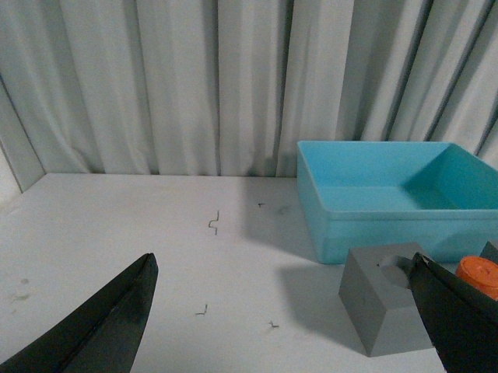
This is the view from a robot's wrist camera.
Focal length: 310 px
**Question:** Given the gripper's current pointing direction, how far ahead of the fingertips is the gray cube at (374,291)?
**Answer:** approx. 0.143 metres

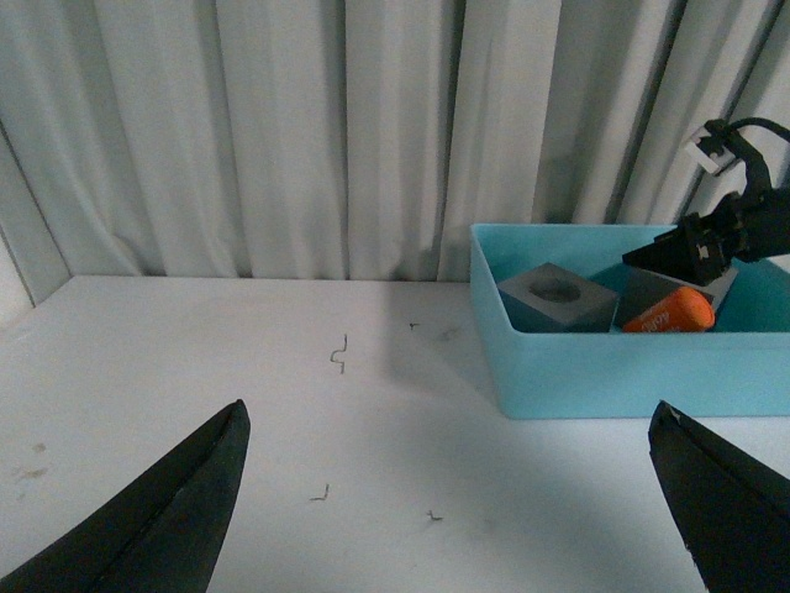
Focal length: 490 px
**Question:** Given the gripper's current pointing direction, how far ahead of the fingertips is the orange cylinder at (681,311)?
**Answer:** approx. 0.304 metres

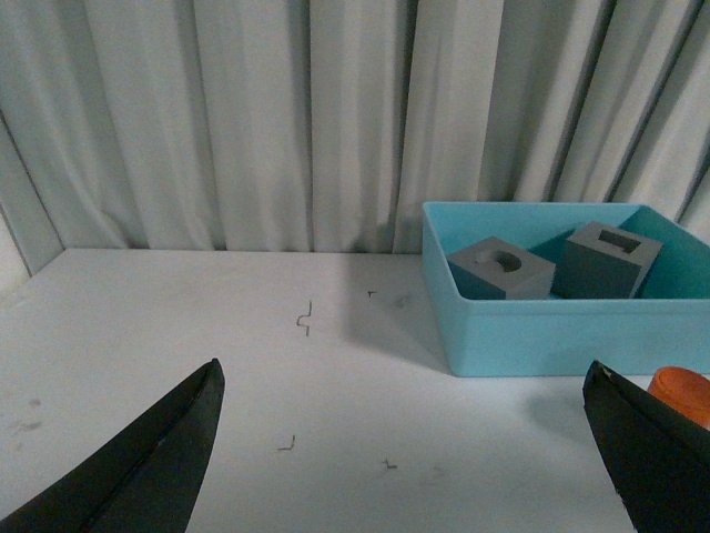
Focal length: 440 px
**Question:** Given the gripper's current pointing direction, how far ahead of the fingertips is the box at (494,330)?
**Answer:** approx. 0.261 metres

